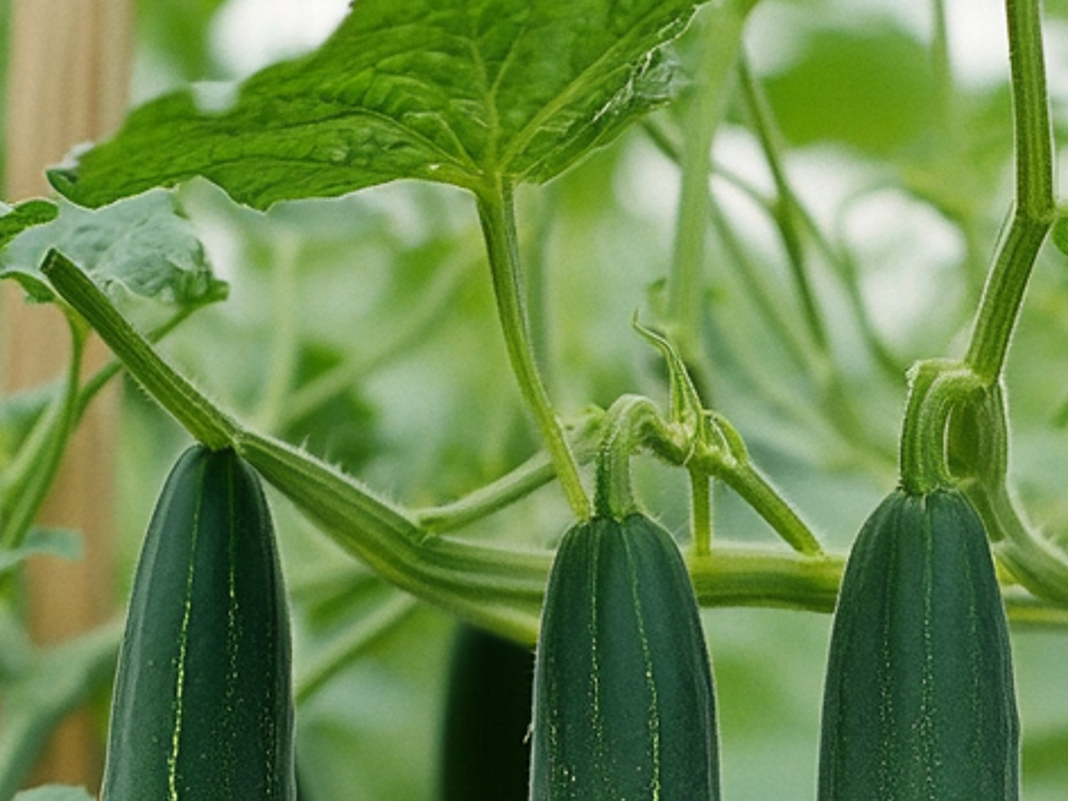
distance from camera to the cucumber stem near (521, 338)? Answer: around 592 millimetres
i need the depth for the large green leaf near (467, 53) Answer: around 553 millimetres
